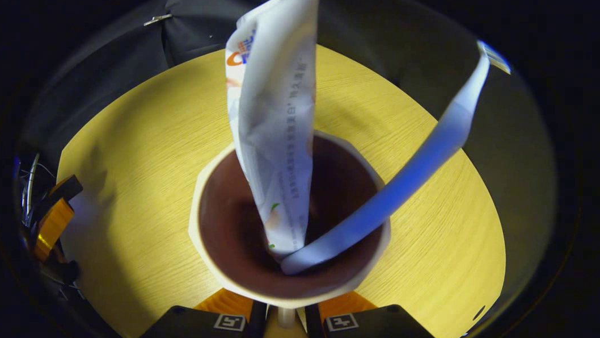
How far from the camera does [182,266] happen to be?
0.125 metres

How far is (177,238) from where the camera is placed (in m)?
0.138

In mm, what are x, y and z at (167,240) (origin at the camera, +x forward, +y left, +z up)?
(136, 134, -79)

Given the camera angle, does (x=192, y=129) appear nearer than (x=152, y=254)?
No

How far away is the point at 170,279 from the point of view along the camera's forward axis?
0.377 feet

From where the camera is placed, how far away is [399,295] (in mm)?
128

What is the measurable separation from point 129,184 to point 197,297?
18.0 centimetres

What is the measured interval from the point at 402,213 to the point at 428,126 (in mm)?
192

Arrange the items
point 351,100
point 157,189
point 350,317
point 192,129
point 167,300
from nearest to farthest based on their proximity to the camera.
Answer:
1. point 350,317
2. point 167,300
3. point 157,189
4. point 192,129
5. point 351,100

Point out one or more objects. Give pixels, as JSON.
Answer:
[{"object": "cup", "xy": [215, 261]}, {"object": "toothbrush", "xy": [408, 176]}, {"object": "toothpaste", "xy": [275, 125]}]

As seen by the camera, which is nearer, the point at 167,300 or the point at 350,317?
the point at 350,317

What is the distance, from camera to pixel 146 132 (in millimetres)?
197

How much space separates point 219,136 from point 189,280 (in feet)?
0.608

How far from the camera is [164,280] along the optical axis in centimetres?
11.2

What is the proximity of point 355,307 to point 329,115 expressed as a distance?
23.2cm

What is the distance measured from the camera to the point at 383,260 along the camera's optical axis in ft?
0.485

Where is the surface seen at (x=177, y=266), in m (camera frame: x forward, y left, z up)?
(0.124, 0.119, -0.106)

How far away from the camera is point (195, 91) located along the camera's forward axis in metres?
0.245
